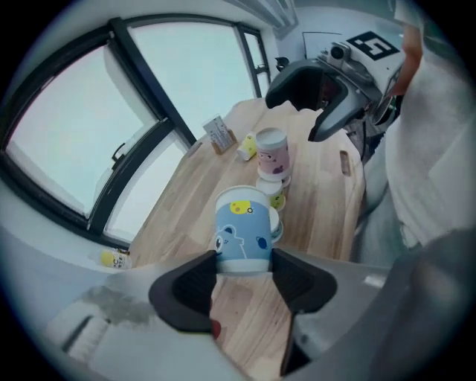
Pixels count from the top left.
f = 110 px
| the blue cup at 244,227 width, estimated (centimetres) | 5.1 |
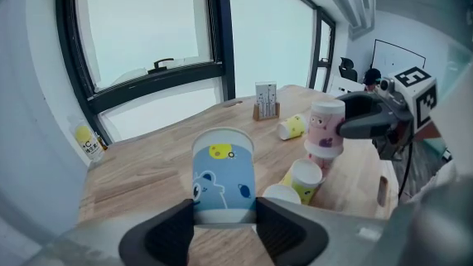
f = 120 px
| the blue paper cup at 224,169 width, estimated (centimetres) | 5.2 |
